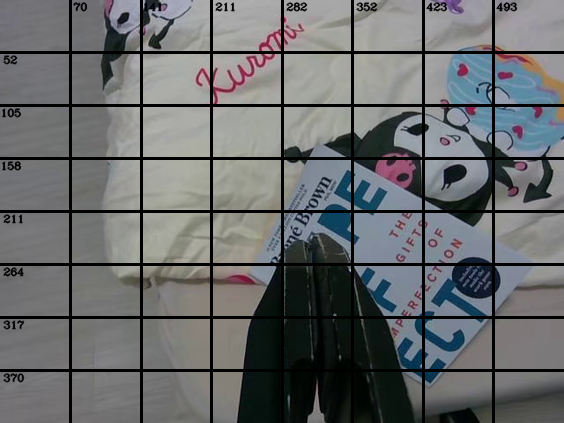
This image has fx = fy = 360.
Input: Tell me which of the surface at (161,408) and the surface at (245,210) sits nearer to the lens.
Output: the surface at (245,210)
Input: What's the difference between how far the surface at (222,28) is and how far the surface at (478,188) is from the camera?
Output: 2.8 inches
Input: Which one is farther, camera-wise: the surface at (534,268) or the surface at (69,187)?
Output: the surface at (69,187)
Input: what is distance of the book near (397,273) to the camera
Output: 12.5 inches
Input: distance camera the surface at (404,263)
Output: 12.4 inches
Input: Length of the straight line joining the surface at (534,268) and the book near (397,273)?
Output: 5.4 inches
